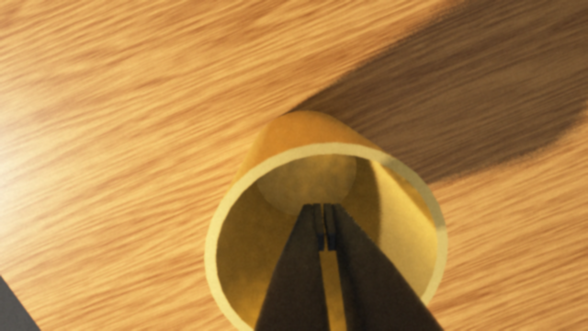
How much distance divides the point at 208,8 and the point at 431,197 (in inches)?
4.30

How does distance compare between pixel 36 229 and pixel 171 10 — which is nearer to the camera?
pixel 171 10

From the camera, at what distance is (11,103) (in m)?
0.20

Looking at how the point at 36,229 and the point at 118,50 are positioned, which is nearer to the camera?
the point at 118,50

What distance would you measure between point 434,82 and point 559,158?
67 millimetres

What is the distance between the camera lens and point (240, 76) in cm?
20.1

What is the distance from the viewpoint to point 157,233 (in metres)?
0.22

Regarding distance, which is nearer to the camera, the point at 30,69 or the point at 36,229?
the point at 30,69

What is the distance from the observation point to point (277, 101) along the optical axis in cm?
20.5

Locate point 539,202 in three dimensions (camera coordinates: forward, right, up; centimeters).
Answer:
(22.8, 10.9, -1.6)

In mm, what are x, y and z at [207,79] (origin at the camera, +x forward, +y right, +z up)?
(200, -34, 33)

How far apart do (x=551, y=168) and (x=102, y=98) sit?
0.622 feet

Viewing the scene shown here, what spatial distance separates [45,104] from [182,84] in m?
0.05

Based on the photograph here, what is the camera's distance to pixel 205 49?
0.644 ft

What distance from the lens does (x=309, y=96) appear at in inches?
8.08

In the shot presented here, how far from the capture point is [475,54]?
0.20 metres

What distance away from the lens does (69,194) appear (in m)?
0.21

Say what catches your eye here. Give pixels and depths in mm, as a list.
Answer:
- cup (322, 180): 214 mm
